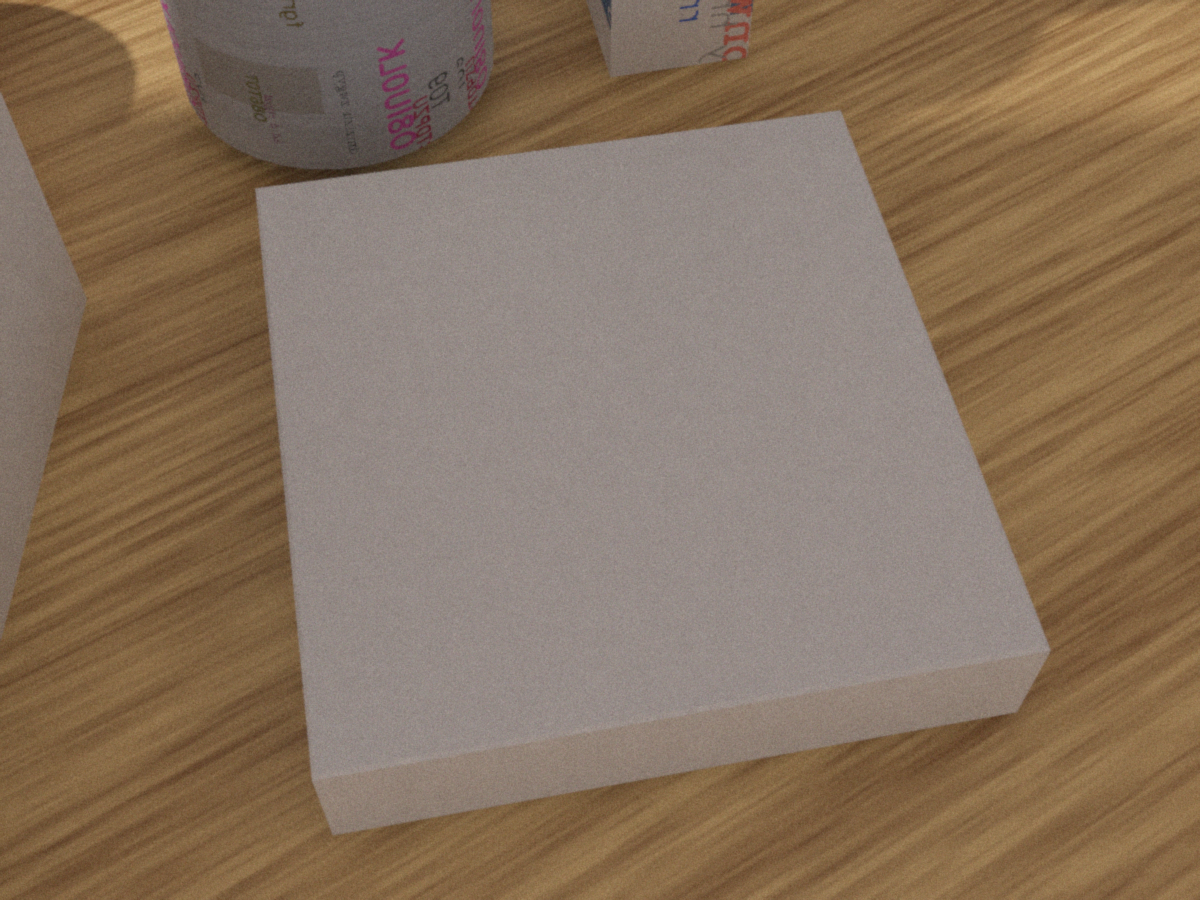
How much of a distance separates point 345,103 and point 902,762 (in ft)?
0.620

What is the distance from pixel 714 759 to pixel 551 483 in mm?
60

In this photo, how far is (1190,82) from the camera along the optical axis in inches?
15.72

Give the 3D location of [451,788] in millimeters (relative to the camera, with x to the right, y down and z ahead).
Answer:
(-26, 60, 279)

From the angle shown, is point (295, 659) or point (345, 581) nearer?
point (345, 581)

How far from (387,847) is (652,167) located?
0.154 meters

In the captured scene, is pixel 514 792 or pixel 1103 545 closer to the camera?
pixel 514 792

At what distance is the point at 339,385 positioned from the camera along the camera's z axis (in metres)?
0.310

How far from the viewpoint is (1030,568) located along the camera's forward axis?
32.0 centimetres

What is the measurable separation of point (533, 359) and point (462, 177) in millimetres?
52

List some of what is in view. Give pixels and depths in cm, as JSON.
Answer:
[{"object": "box", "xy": [620, 472], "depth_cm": 29.9}]

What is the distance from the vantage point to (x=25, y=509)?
32.1 centimetres

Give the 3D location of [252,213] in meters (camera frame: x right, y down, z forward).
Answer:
(-0.083, -0.056, 0.372)

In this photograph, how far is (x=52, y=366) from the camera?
1.101 feet

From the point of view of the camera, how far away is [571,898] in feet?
0.924

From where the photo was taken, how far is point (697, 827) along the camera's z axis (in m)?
0.289

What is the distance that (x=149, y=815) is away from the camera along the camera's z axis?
29.0 cm

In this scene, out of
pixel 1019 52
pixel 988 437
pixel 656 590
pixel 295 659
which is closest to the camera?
pixel 656 590
